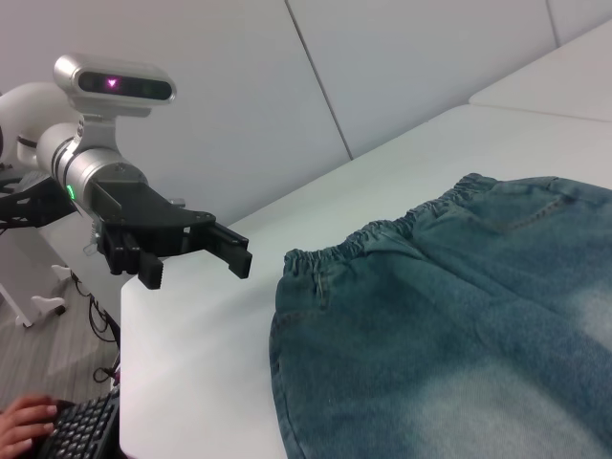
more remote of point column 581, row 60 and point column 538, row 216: point column 581, row 60
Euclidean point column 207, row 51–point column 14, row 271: 102.5 inches
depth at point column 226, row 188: 35.6 inches
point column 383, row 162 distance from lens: 34.0 inches
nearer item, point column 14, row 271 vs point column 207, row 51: point column 207, row 51
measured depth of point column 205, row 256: 32.8 inches
